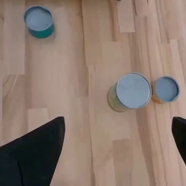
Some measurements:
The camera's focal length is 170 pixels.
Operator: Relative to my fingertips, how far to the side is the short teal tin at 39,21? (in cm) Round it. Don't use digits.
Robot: sixteen centimetres to the left
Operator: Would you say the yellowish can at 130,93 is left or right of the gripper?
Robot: right
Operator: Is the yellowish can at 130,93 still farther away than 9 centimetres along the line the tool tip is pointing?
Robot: yes
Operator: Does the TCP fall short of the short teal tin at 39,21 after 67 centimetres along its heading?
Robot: no
